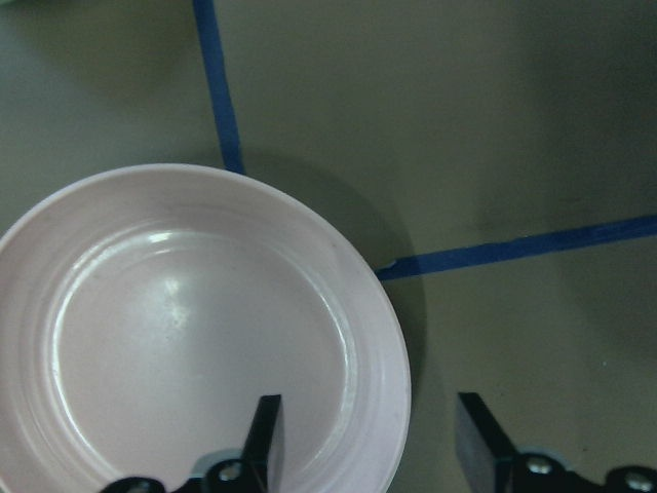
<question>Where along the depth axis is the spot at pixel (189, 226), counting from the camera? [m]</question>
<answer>0.228 m</answer>
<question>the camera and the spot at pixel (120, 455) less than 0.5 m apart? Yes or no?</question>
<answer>yes</answer>
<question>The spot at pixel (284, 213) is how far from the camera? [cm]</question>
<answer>21.3 cm</answer>
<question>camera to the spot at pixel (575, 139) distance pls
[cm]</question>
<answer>23.0 cm</answer>
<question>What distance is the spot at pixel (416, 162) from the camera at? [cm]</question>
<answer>23.3 cm</answer>
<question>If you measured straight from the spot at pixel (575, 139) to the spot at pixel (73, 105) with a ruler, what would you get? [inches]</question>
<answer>9.7 in</answer>
